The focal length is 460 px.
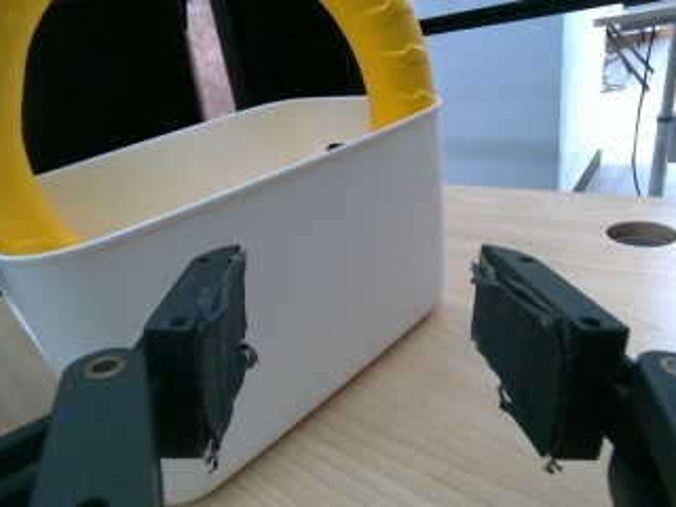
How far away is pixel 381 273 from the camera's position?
27.1 cm

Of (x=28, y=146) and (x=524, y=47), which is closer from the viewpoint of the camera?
(x=28, y=146)

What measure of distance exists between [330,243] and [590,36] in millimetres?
1869

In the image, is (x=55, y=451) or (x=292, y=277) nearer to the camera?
(x=55, y=451)

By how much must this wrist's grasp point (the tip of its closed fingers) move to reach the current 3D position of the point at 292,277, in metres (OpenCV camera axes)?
(-0.026, 0.005, 0.108)

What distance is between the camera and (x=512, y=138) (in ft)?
5.42

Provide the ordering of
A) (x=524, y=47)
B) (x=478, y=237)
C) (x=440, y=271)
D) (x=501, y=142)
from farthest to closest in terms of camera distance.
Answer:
(x=501, y=142) > (x=524, y=47) > (x=478, y=237) > (x=440, y=271)

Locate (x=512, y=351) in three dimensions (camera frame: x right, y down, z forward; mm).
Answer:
(33, 18, 87)

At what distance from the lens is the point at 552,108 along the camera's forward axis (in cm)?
153.4

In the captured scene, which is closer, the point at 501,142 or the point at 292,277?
the point at 292,277

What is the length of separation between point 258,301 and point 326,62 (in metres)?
1.42

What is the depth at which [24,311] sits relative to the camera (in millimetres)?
177

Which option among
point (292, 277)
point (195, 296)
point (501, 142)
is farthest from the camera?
point (501, 142)

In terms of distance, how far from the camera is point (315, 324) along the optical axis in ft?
0.80

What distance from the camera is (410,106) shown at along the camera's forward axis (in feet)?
0.92

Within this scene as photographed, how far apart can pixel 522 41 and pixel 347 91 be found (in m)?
0.58

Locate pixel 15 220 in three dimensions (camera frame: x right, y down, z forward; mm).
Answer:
(-161, -16, 222)

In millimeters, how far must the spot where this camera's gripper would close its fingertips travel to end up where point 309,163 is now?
107

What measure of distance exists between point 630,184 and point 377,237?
197.6 centimetres

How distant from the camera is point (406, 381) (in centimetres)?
28.2

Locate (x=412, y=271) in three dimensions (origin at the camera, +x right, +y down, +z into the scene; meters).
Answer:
(0.048, 0.011, 0.295)

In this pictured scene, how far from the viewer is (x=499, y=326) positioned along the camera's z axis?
0.300ft

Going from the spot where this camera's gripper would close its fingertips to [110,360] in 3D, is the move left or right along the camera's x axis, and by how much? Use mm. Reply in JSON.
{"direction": "left", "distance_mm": 38}

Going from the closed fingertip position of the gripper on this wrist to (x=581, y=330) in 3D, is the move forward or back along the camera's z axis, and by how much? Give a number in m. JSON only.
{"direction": "back", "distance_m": 0.042}

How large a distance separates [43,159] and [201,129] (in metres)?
1.03

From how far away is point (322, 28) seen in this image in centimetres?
139.8

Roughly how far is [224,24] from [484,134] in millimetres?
973
